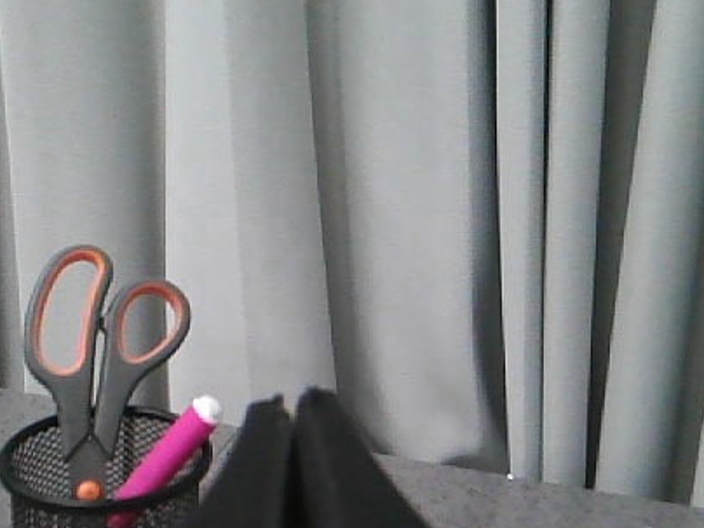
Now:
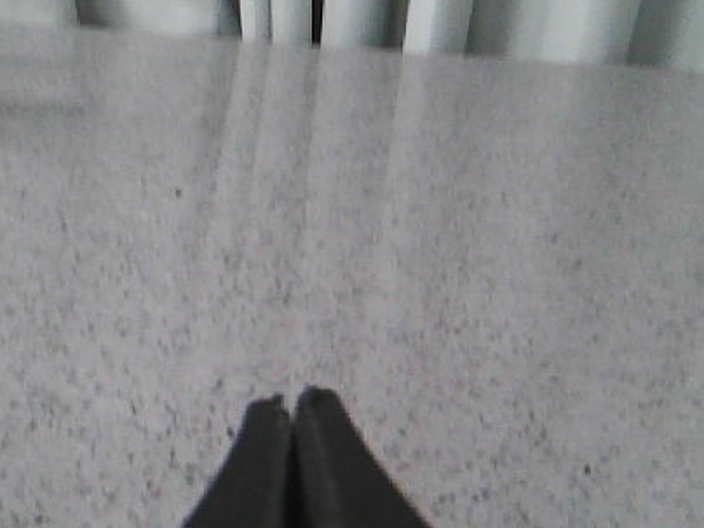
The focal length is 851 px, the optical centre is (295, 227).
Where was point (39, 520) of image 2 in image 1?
out of view
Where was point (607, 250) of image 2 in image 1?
out of view
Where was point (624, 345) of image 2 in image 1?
out of view
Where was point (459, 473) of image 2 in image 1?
out of view
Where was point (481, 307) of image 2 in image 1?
out of view
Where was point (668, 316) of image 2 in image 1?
out of view
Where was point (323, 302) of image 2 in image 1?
out of view
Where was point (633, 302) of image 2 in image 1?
out of view
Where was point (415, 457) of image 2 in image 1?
out of view
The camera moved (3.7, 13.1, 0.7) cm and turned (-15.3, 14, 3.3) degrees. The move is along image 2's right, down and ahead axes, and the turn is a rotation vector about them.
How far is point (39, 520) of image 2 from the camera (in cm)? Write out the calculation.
Same point in image 1: out of view, so can't triangulate
Depth ≈ 19.8 cm
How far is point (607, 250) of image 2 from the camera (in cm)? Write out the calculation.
Same point in image 1: out of view, so can't triangulate
Depth ≈ 33.8 cm
